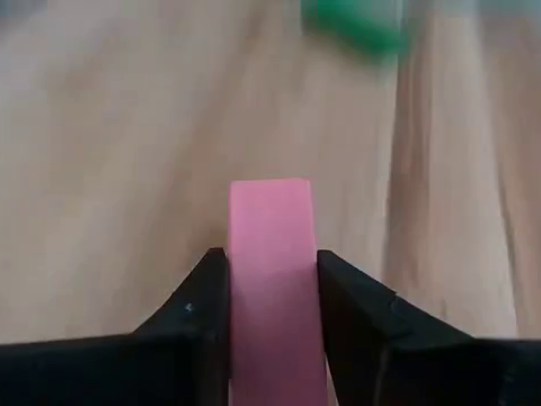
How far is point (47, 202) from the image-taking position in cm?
16.0

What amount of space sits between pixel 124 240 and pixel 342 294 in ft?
0.329

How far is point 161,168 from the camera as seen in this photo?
0.167 metres

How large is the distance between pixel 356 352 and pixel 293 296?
22 mm

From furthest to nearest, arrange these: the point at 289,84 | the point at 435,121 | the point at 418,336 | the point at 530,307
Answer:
the point at 289,84
the point at 435,121
the point at 530,307
the point at 418,336

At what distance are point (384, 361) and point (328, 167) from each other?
10.8 cm

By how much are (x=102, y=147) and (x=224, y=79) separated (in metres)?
0.075

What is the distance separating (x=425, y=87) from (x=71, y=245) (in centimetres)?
18.1

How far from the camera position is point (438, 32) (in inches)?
8.36

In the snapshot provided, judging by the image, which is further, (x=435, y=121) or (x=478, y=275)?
(x=435, y=121)

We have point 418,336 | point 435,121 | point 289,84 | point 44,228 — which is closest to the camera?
point 418,336

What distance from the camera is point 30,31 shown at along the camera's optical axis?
0.820ft

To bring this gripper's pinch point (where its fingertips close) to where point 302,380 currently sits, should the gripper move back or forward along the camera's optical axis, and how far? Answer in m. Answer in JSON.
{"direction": "back", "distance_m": 0.026}

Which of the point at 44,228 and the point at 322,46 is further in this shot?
the point at 322,46

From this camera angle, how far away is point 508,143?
162mm

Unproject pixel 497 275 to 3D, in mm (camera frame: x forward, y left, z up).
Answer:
(129, -78, -25)

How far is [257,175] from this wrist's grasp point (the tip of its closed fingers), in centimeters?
6.1

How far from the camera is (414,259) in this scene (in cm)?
13.4

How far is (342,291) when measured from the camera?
81 mm

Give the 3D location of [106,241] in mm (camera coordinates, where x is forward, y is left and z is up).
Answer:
(147, 67, -16)

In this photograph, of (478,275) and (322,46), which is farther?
(322,46)

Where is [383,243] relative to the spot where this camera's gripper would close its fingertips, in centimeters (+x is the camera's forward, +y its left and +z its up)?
(3.0, -3.7, 0.4)

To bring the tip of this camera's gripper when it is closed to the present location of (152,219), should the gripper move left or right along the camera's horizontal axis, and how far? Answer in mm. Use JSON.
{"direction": "left", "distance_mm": 55}

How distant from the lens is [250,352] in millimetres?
84

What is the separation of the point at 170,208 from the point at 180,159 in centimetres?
2.7

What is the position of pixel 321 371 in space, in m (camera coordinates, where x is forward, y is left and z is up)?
(0.085, -0.012, -0.039)

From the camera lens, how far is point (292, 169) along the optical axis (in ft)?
0.531
